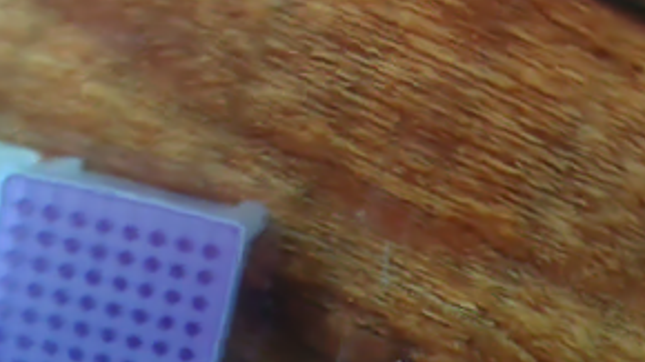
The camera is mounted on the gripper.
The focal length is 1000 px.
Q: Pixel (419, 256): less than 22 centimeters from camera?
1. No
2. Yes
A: 1. No
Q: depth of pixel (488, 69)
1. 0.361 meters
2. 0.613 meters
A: 1. 0.361 meters
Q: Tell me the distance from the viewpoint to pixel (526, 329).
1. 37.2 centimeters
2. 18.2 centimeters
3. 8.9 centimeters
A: 1. 37.2 centimeters
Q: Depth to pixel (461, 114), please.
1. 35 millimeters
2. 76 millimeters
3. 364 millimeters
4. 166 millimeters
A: 3. 364 millimeters
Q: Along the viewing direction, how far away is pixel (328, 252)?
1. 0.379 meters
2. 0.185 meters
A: 1. 0.379 meters
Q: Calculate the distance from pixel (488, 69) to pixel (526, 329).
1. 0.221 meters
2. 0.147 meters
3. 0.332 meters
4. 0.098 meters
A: 4. 0.098 meters
